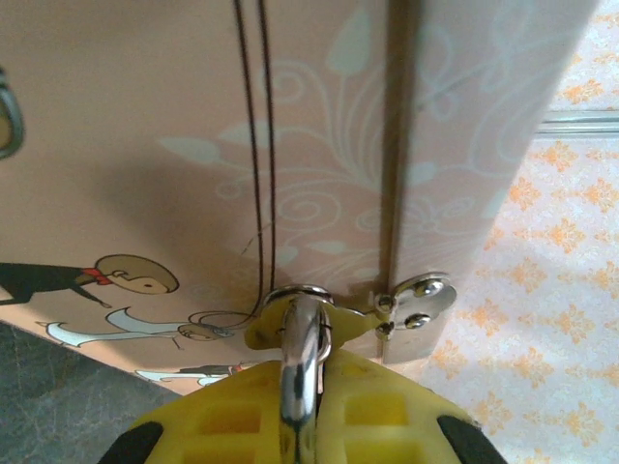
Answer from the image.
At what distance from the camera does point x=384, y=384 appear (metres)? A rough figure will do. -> 0.07 metres.
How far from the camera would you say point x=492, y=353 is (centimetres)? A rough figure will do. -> 59 centimetres.
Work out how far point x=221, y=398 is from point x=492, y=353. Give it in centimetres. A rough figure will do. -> 63 centimetres.
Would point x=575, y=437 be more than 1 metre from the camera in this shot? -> No.
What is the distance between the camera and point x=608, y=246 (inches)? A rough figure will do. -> 24 inches.
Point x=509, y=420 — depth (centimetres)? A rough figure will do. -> 56 centimetres.
